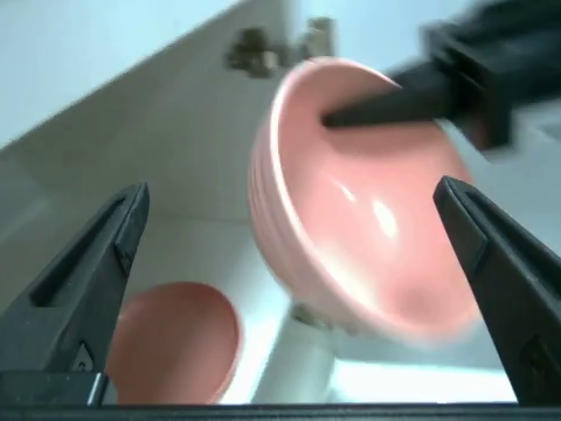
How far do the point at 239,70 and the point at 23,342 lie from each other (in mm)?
379

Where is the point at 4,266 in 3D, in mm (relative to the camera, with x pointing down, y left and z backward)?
(80, 397, -526)

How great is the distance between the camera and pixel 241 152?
45.5 centimetres

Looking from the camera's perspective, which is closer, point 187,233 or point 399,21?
point 399,21

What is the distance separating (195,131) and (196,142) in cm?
1.3

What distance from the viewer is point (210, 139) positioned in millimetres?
459

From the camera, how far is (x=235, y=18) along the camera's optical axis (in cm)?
37.5

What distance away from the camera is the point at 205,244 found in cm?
53.7

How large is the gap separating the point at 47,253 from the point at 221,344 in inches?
13.72

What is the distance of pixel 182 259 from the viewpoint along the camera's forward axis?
1.682ft

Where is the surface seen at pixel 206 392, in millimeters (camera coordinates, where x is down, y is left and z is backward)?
(147, 60, -302)

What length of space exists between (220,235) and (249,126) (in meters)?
0.17

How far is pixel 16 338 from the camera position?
6.9 cm

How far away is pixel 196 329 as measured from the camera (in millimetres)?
344

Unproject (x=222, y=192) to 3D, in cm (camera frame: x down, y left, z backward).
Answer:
(-2.3, 7.6, -49.2)

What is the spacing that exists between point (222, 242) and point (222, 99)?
199mm

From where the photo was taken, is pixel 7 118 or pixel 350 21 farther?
pixel 350 21

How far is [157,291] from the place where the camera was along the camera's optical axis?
0.35 m

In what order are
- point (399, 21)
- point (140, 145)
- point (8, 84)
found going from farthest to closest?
point (140, 145) > point (399, 21) > point (8, 84)

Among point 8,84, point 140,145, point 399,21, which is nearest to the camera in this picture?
point 8,84

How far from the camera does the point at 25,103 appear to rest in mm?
142

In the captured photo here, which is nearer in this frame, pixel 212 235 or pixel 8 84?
pixel 8 84

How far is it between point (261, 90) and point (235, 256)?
0.21 meters
